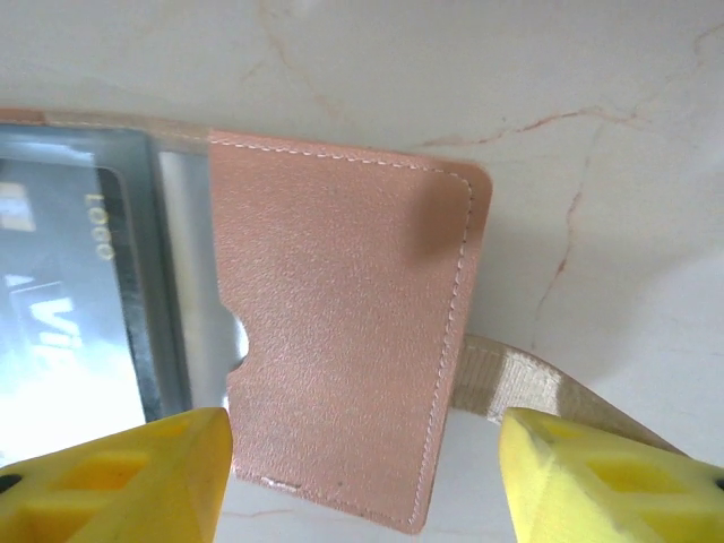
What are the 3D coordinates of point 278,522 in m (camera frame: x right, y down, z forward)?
(-0.029, 0.089, 0.157)

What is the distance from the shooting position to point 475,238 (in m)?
0.087

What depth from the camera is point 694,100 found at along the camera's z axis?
0.087 metres

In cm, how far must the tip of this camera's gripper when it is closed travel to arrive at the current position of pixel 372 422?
1.5

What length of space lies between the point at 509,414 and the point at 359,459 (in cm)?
4.4

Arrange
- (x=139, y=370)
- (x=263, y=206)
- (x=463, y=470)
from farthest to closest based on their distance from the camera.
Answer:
(x=463, y=470) > (x=139, y=370) > (x=263, y=206)

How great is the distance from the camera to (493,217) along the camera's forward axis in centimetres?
10.2

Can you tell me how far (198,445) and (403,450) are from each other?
0.053 metres

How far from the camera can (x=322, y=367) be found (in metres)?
0.105

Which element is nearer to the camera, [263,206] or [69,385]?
[263,206]

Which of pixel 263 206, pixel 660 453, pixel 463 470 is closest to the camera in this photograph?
pixel 660 453

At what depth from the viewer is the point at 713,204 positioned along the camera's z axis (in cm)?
9.5

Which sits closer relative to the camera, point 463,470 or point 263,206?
point 263,206

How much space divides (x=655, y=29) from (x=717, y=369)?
0.084 metres

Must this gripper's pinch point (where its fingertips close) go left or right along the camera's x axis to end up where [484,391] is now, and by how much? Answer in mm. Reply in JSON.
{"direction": "right", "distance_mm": 30}

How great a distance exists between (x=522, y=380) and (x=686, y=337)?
43 millimetres

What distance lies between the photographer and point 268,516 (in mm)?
156

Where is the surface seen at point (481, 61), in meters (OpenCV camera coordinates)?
(0.024, -0.042, 0.088)

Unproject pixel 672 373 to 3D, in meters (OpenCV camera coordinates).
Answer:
(0.081, 0.026, 0.114)

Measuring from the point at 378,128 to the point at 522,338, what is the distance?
0.211 ft

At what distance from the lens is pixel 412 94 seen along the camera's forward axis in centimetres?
9.2

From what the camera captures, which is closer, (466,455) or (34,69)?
(34,69)

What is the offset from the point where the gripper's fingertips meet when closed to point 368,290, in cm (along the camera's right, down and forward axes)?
(0.0, -3.0, 0.1)

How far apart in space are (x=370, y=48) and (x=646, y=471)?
90mm

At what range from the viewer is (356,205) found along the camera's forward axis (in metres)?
0.088

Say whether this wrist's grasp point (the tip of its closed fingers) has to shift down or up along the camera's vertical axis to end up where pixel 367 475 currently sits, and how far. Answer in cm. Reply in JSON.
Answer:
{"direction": "down", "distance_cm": 2.0}

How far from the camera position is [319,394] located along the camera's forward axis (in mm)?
108
